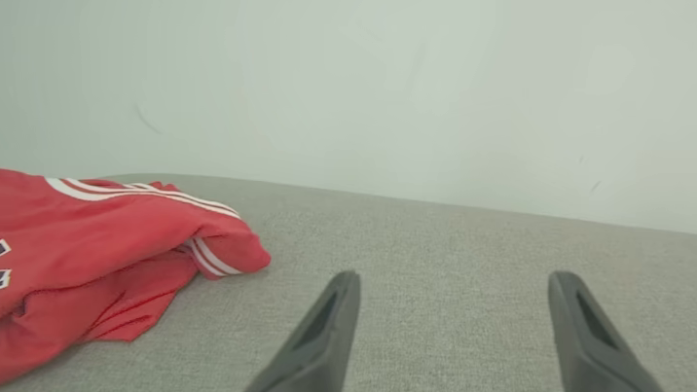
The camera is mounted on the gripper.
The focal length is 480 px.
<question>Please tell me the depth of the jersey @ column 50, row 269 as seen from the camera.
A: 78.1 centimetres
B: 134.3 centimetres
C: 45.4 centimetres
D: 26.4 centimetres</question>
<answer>D: 26.4 centimetres</answer>
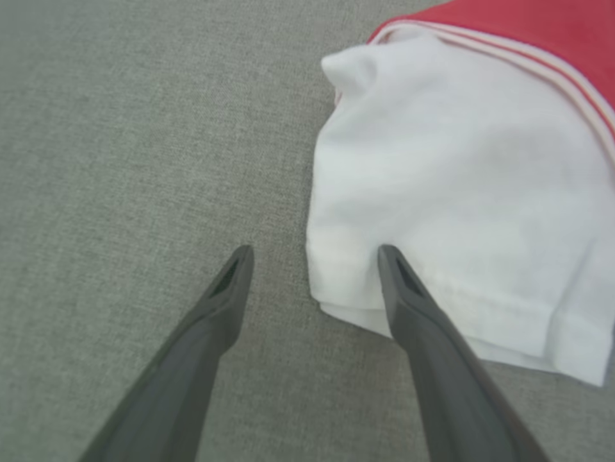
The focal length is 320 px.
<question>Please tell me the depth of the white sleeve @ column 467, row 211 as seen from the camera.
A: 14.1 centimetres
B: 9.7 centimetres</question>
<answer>B: 9.7 centimetres</answer>
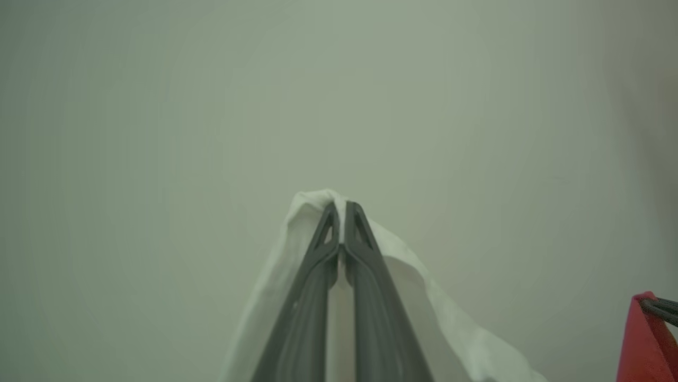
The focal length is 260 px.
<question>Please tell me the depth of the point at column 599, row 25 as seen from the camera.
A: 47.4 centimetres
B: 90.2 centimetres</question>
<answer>A: 47.4 centimetres</answer>
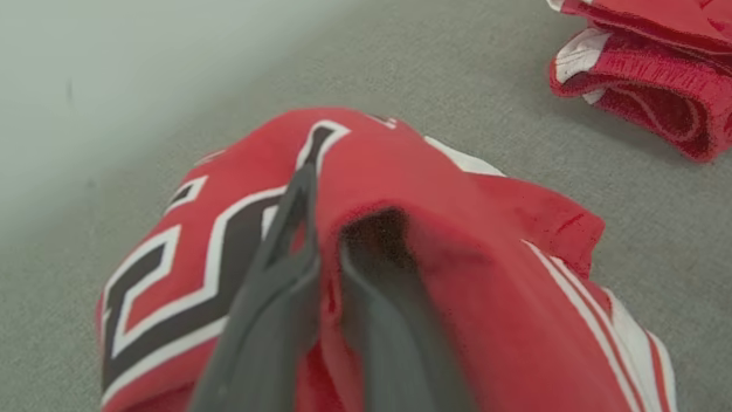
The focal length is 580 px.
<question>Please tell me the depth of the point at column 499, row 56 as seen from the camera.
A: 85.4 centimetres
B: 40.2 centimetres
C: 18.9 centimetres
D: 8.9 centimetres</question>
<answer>B: 40.2 centimetres</answer>
